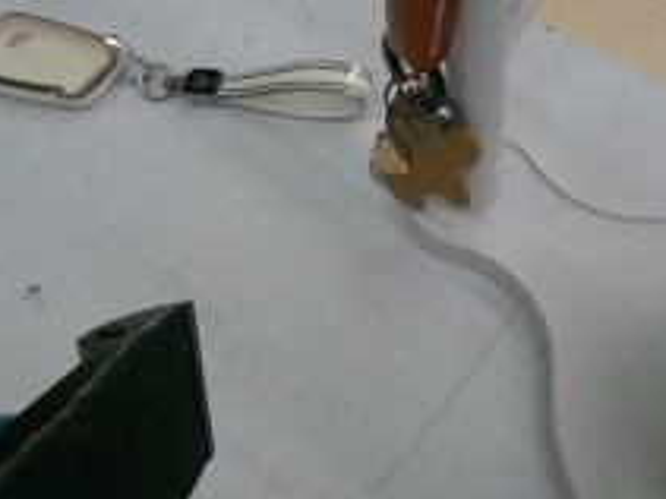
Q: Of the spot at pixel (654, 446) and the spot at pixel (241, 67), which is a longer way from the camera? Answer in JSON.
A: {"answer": "spot at pixel (241, 67)"}
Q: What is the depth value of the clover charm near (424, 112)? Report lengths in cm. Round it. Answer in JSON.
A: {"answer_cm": 23}
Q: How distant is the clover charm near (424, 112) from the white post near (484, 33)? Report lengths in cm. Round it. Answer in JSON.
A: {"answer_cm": 3}
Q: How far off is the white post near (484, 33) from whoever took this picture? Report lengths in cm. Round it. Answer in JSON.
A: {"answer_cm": 20}
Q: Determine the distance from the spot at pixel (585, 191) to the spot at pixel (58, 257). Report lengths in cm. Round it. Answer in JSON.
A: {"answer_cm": 23}
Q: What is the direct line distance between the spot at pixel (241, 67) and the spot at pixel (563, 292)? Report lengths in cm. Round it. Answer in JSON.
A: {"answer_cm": 19}
